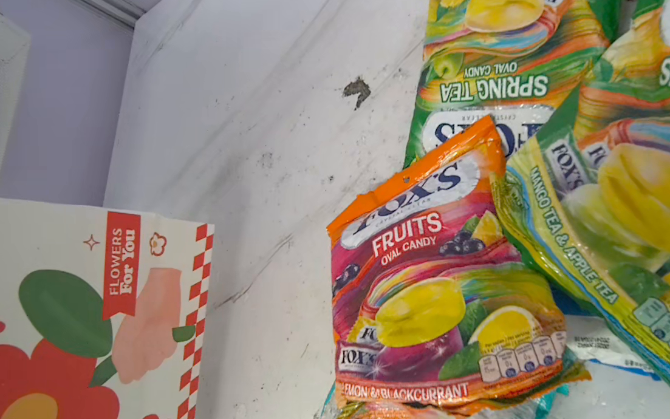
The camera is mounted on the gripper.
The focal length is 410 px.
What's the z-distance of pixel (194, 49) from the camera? About 59.6 cm from the camera.
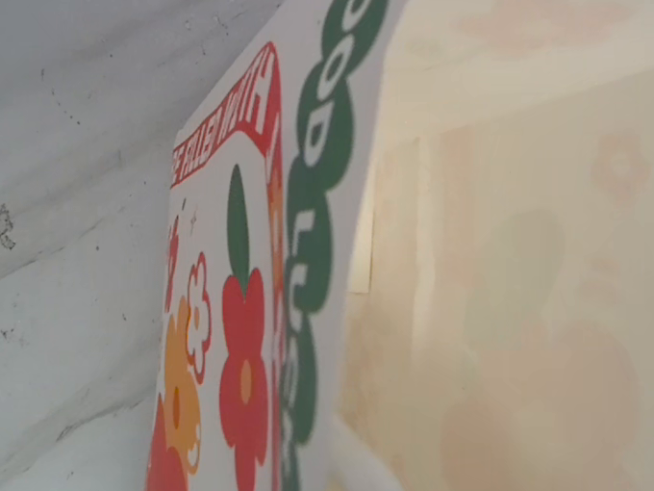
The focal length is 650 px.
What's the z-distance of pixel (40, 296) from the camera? About 38.4 cm from the camera.
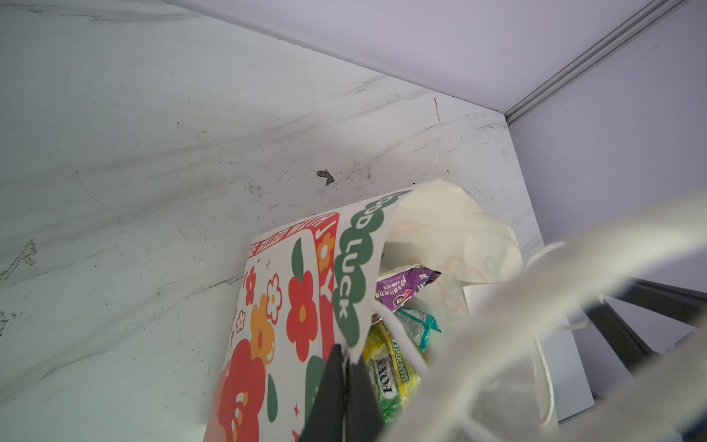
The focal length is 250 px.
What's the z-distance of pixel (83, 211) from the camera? About 29.4 cm from the camera.
